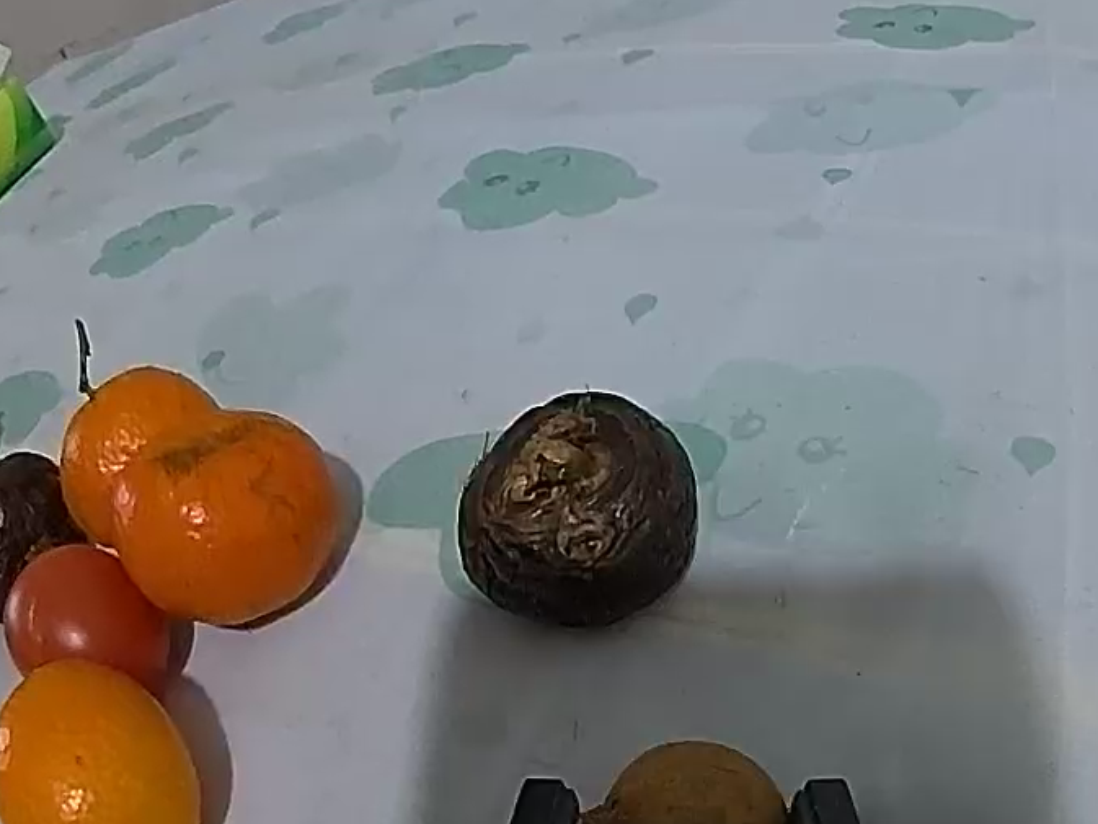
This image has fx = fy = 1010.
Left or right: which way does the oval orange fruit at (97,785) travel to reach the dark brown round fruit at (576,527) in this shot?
right
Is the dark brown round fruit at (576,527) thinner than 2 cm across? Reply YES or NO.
NO
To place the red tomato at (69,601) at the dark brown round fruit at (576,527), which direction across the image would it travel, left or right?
right
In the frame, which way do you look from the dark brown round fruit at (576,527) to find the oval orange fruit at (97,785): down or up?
down
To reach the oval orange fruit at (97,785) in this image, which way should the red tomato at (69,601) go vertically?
down
